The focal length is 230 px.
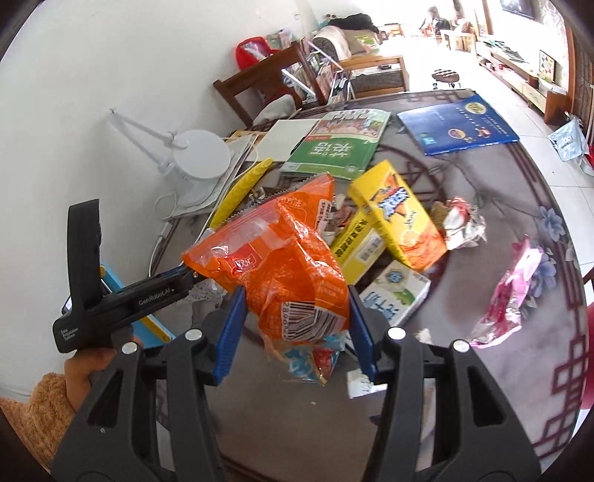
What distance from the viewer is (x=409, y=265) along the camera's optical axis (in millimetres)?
232

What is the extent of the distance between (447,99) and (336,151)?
0.38 metres

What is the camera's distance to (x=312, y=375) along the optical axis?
130 millimetres

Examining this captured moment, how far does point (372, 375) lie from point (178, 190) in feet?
2.09

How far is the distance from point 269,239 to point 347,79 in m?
1.69

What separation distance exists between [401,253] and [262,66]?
926mm

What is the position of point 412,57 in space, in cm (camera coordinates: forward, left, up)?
(253.6, -190.8, 287.2)

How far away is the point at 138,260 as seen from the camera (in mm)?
498

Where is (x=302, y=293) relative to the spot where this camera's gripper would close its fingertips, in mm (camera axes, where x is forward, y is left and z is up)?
(-16, -3, 6)

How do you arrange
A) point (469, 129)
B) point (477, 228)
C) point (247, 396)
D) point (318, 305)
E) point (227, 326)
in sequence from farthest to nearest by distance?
1. point (469, 129)
2. point (247, 396)
3. point (477, 228)
4. point (318, 305)
5. point (227, 326)

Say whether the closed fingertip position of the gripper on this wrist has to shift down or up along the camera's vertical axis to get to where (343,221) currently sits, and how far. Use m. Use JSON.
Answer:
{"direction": "up", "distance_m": 0.051}

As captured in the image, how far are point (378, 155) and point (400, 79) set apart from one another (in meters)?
1.75

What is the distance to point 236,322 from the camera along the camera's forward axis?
9.9 cm

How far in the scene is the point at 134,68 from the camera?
416 millimetres

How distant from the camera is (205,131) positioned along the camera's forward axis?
550 mm

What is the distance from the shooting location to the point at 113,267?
0.43 meters

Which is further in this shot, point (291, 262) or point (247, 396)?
point (247, 396)

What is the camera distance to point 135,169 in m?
0.48

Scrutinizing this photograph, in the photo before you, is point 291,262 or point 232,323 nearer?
point 232,323

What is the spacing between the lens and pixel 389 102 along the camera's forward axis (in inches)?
20.33

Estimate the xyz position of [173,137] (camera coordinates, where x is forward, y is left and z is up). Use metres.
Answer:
(0.465, 0.297, 0.231)

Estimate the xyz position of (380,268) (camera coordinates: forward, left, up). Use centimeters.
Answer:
(28.6, -11.2, -4.7)

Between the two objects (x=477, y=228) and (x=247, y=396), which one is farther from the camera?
(x=247, y=396)

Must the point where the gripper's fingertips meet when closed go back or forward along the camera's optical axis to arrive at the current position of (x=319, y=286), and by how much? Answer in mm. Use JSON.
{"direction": "back", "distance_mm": 20}

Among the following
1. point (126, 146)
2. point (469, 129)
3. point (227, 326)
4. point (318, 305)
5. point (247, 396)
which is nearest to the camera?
point (227, 326)

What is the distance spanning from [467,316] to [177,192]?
693 millimetres

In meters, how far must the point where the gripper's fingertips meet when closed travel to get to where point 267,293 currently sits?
0.02
